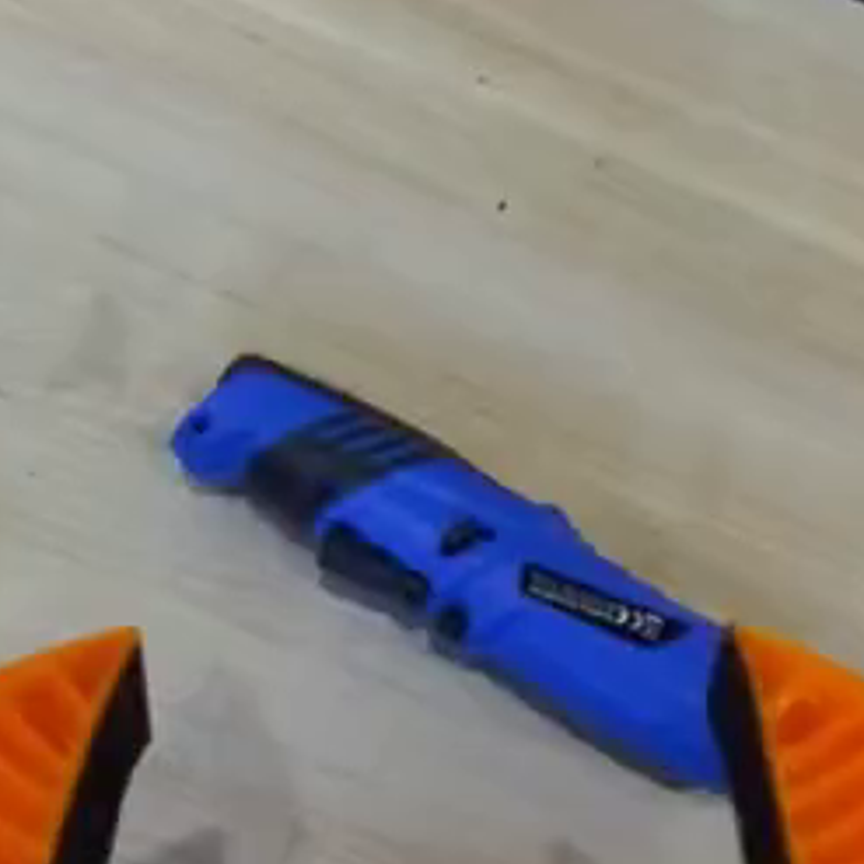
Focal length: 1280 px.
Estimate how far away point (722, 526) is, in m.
0.438
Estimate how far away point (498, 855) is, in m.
0.381
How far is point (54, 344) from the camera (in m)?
0.410
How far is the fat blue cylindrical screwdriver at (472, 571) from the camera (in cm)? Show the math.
Physical size: about 5.1 cm
Opposite edges: (430, 642), (519, 496)
Size in the image = sqrt((519 - 430)^2 + (642 - 496)^2) = 171 px
Depth = focal length * physical size / size in the image = 1280 * 5.1 / 171 = 38.2 cm
